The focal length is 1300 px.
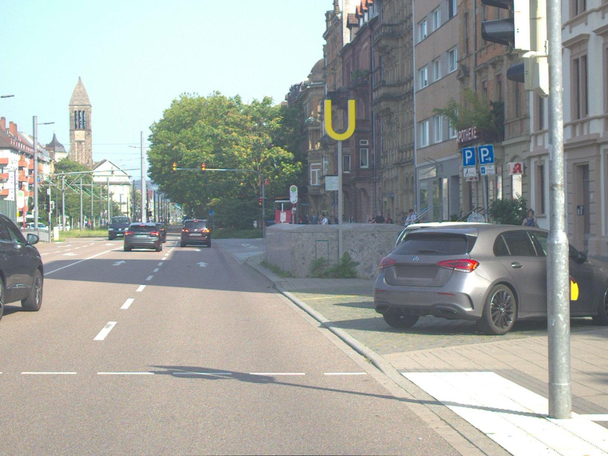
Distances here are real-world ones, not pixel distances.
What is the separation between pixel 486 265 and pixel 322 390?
5.58 m

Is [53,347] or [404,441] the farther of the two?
[53,347]

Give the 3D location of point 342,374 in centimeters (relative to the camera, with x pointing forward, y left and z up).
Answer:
(1257, -37, -141)

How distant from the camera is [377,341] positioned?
15.8m

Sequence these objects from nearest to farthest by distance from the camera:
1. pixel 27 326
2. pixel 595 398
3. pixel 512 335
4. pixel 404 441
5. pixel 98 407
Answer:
pixel 404 441 → pixel 98 407 → pixel 595 398 → pixel 512 335 → pixel 27 326

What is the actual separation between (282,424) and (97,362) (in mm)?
4506

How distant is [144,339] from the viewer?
1627cm

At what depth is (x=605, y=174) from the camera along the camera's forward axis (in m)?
43.9

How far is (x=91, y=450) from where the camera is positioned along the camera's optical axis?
8.35 meters

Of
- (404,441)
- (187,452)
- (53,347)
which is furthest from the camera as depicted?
(53,347)

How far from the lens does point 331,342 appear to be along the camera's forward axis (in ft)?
52.6

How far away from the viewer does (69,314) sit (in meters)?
20.1

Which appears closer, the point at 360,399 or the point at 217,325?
the point at 360,399

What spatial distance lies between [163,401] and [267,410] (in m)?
0.94

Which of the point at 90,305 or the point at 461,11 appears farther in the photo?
the point at 461,11

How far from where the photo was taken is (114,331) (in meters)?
17.2

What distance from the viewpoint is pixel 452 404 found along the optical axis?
10511 mm

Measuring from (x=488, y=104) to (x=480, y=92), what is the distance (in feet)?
2.31

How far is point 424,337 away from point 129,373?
4.95 meters

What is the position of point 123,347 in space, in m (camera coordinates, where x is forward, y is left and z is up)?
(15.00, 2.08, -1.37)

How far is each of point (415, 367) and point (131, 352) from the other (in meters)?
3.48

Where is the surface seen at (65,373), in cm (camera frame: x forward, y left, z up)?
(1234, 226, -137)

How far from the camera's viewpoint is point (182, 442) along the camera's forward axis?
27.8 ft
